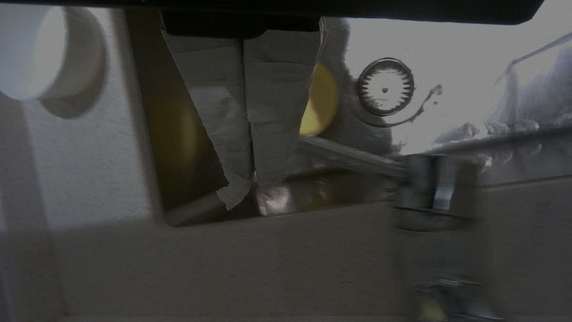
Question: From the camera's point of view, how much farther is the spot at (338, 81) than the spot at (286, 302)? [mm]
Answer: The additional distance from the camera to the spot at (338, 81), beyond the spot at (286, 302), is 192 millimeters.

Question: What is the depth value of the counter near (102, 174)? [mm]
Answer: From where the picture was taken, the counter near (102, 174) is about 317 millimeters away.

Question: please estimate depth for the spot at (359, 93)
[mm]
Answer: From the viewpoint of this photo, the spot at (359, 93) is 438 millimeters away.

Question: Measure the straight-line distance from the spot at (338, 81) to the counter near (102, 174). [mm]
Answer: A string stretched from the spot at (338, 81) to the counter near (102, 174) would measure 342 millimeters.

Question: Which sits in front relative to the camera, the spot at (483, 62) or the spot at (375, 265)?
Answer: In the comparison between the spot at (483, 62) and the spot at (375, 265), the closer to the camera is the spot at (375, 265).

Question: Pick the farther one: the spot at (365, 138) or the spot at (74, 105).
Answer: Comparing how far the spot at (365, 138) and the spot at (74, 105) are from the camera, the farther is the spot at (365, 138).

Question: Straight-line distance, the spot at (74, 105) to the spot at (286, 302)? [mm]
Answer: The Euclidean distance from the spot at (74, 105) to the spot at (286, 302) measures 308 millimeters.

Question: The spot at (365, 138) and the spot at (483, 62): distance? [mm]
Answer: A string stretched from the spot at (365, 138) to the spot at (483, 62) would measure 186 millimeters.

